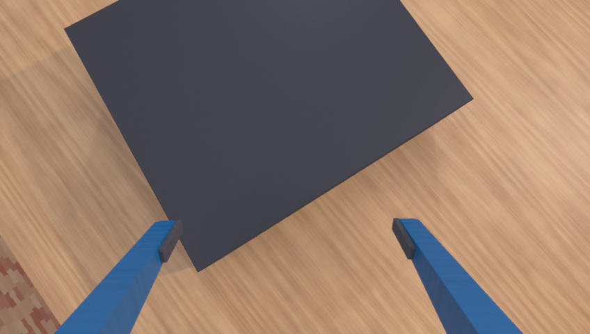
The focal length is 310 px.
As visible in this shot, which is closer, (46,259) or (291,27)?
(291,27)

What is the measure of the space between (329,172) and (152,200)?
0.539 ft

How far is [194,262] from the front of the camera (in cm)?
20.3

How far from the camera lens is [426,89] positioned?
0.224 m

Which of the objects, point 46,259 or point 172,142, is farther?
point 46,259

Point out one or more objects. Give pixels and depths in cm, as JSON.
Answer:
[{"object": "box", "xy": [260, 101], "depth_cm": 22.1}]

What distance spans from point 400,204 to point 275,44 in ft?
0.564

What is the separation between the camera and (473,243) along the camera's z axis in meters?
0.270

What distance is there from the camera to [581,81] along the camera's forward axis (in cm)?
29.5

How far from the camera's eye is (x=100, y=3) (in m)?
0.304

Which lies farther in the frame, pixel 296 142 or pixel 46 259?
pixel 46 259

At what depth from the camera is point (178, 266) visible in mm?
265

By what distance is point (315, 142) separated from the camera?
21.7cm

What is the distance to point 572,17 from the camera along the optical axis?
0.306 metres

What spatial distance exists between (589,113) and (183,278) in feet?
1.321

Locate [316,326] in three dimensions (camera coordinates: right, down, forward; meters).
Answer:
(0.018, 0.134, 0.258)

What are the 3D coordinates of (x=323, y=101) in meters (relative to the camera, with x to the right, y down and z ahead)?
(0.021, -0.047, 0.222)

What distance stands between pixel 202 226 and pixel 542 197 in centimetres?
29.4
